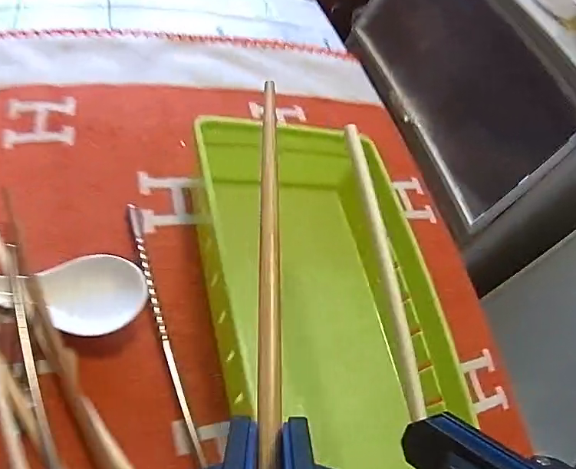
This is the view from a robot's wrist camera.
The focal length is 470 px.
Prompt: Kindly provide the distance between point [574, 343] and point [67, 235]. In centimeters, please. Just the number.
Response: 65.7

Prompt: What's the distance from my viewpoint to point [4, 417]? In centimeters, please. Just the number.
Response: 16.0

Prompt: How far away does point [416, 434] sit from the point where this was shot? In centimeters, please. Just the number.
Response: 15.1

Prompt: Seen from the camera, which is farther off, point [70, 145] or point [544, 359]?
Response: point [544, 359]

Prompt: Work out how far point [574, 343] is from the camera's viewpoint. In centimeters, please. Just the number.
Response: 58.3

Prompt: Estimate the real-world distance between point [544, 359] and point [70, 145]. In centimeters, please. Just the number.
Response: 68.2

